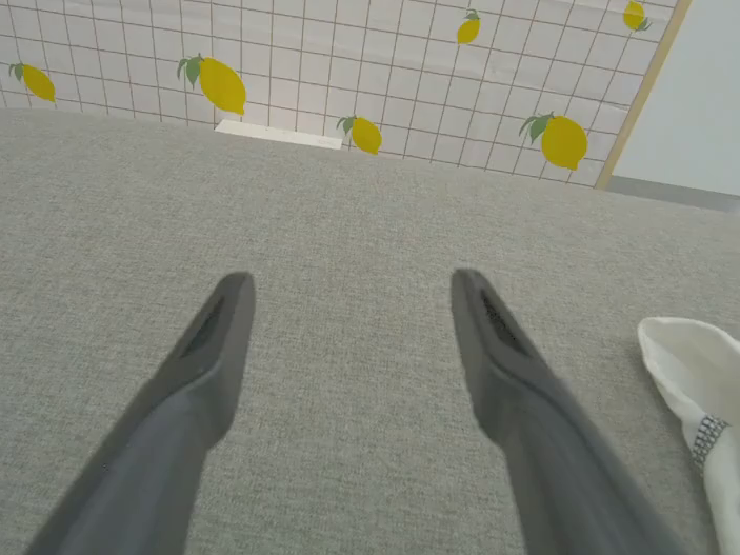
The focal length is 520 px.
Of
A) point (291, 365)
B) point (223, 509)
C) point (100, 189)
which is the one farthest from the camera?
point (100, 189)

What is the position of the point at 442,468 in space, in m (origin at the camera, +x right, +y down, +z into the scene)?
(0.025, 0.068, 0.191)

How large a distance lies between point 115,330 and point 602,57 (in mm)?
836

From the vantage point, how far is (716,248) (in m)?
0.36

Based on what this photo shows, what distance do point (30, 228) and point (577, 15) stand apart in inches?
31.28

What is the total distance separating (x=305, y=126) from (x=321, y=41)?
15.0 cm

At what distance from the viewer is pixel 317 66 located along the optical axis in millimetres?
838

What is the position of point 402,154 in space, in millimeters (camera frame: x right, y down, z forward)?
(56, -223, 928)

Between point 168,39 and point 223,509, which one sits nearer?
point 223,509

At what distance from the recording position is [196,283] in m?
0.25

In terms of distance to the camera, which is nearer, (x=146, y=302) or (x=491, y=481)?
(x=491, y=481)

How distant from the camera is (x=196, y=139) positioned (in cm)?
37.5

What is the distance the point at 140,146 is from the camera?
14.11 inches

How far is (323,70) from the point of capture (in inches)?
33.08

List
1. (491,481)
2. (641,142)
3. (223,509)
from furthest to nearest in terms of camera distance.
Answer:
(641,142) → (491,481) → (223,509)

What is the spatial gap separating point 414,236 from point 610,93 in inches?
27.63

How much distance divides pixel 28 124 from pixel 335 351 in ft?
1.07

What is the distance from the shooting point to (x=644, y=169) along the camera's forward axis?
111.7 centimetres

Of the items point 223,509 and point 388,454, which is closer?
point 223,509

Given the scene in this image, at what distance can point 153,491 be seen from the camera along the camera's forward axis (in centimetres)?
6.9

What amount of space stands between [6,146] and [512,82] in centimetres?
73.0

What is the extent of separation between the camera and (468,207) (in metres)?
0.34

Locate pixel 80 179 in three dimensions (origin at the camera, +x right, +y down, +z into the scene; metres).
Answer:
(-0.184, -0.062, 0.312)
